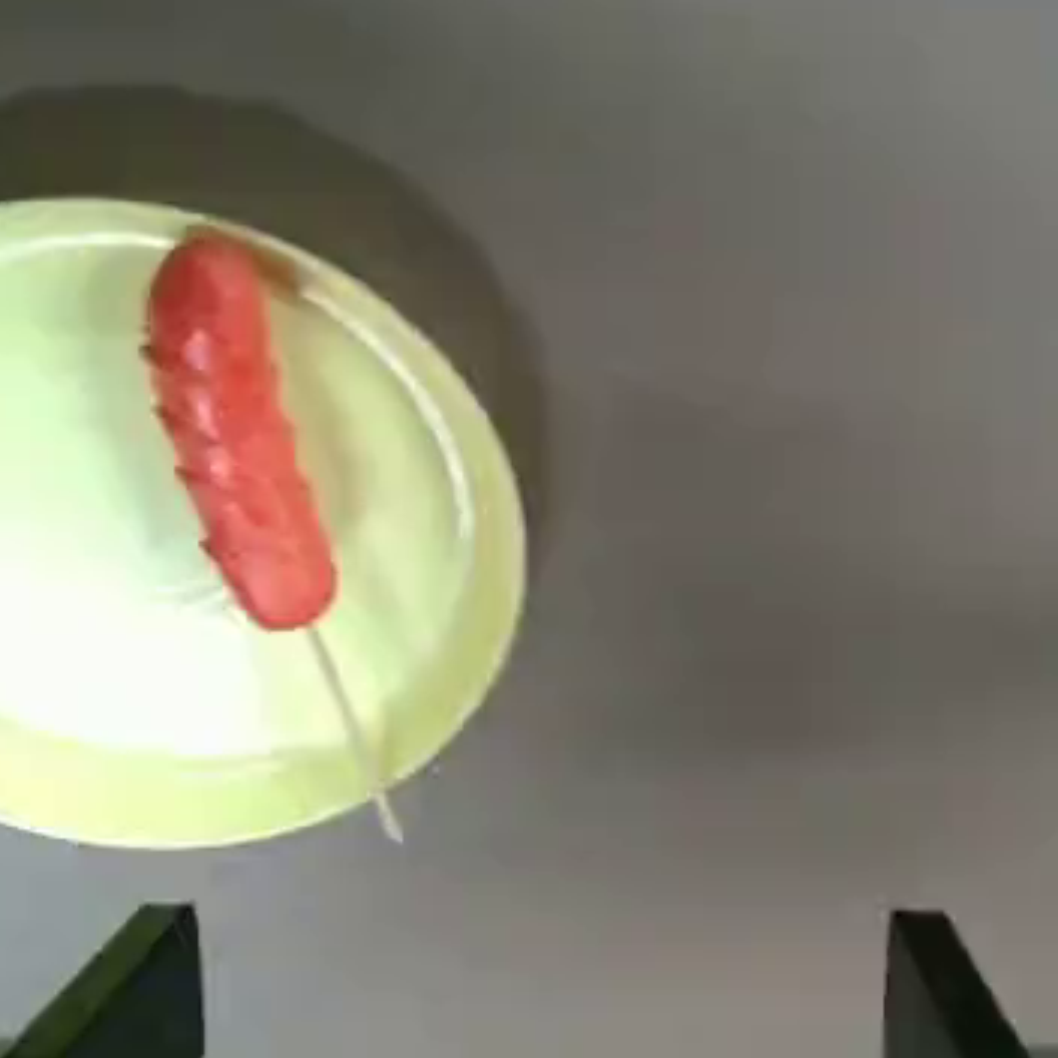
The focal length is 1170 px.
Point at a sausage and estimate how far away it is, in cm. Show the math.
Location: (241, 434)
Opposite edges: (208, 553), (325, 527)
Size in pixels = √((325 − 208)² + (553 − 527)²) = 120 px
Physical size ≈ 2.8 cm
Depth = focal length × physical size ÷ size in pixels = 1170 × 2.8 ÷ 120 = 27.3 cm
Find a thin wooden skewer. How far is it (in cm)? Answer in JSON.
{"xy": [356, 731], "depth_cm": 33.3}
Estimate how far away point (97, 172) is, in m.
0.25
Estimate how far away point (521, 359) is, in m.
0.29
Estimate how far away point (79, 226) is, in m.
0.25
